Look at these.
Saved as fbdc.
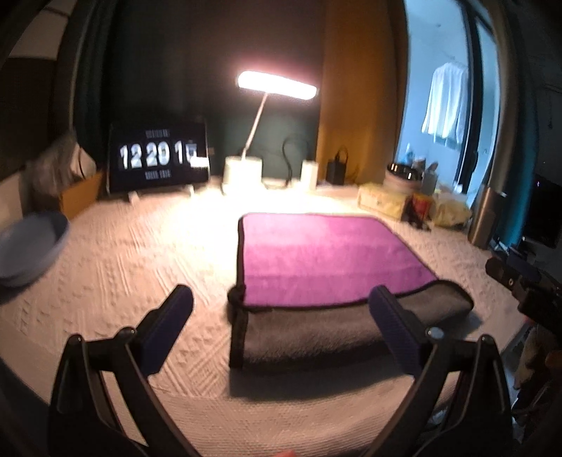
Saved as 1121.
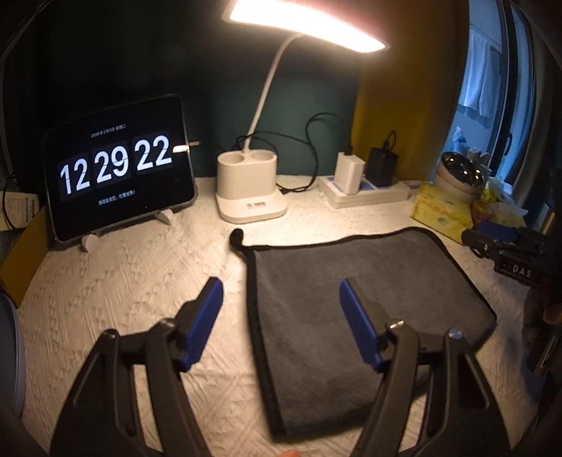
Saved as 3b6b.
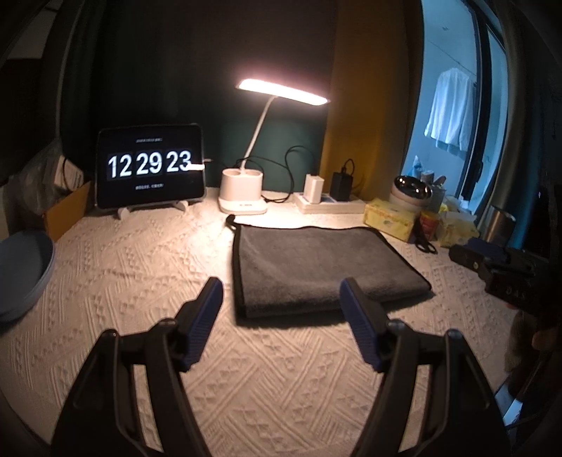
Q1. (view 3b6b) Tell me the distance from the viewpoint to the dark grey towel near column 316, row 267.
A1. Depth: 0.303 m.

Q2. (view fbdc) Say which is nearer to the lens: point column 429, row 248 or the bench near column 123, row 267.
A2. I'd say the bench near column 123, row 267.

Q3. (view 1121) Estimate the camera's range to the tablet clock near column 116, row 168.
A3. Approximately 0.236 m.

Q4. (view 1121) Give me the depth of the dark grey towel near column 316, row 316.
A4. I'd estimate 0.181 m.

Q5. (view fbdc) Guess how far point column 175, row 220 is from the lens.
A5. Looks like 0.344 m.

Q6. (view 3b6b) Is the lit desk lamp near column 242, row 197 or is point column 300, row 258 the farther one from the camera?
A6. It's the lit desk lamp near column 242, row 197.

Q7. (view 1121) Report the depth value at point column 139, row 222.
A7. Depth: 0.276 m.

